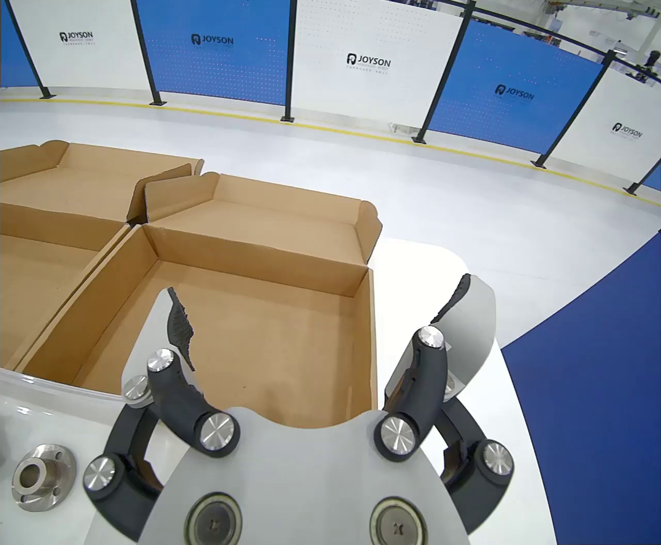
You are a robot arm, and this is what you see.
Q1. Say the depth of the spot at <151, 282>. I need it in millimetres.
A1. Approximately 346 millimetres.

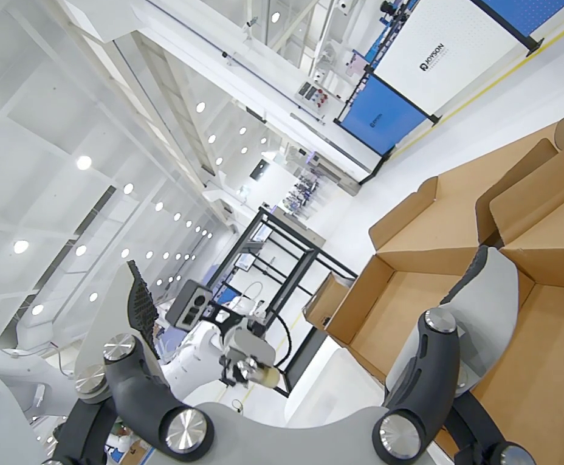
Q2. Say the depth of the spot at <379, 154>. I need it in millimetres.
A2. Approximately 4696 millimetres.

